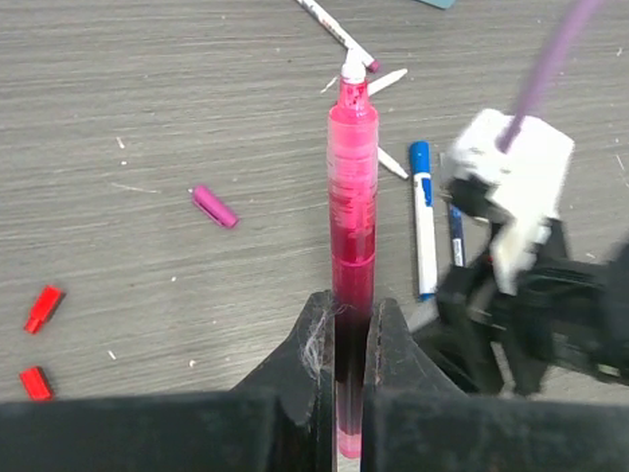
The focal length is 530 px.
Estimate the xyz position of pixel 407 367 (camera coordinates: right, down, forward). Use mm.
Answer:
(16, 23, 91)

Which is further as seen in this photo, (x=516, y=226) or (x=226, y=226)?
(x=226, y=226)

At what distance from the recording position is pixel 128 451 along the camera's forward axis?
3.4 cm

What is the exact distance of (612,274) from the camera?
0.576 ft

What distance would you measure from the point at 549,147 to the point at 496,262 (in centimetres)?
5.9

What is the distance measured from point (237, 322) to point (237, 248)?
0.193 ft

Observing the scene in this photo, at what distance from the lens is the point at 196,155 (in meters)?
0.441

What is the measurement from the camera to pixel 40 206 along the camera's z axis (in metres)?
0.409

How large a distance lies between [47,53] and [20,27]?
30 mm

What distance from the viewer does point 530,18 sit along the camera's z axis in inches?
21.63

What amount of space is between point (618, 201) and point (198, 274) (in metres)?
0.414

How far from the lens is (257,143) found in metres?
0.454

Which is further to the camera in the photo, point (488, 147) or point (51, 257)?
point (51, 257)

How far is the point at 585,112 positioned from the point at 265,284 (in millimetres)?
378

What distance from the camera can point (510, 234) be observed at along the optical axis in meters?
0.240

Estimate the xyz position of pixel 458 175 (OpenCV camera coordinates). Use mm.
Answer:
(63, -26, 227)

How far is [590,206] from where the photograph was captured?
501mm

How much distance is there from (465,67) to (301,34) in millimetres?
165

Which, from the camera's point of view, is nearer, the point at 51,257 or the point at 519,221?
the point at 519,221

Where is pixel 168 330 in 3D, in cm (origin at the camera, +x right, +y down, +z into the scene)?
(-10.9, 7.1, 40.2)

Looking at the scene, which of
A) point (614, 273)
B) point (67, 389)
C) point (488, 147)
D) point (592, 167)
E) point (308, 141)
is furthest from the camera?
point (592, 167)

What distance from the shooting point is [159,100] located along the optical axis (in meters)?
0.448

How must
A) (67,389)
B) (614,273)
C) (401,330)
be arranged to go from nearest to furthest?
(401,330) → (614,273) → (67,389)
